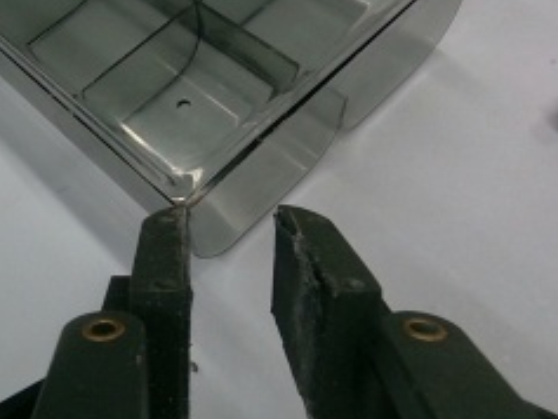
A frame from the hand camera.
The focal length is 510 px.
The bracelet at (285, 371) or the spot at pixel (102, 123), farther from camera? I'd need a view that shows the bracelet, and this one doesn't.
Point to the box, then give the depth in metres. (165, 22), 0.188 m
How far into the scene is the spot at pixel (64, 1), counting from the camera? That's 0.193 m.
depth from camera for the spot at pixel (337, 323) Roughly 0.077 m from the viewpoint.
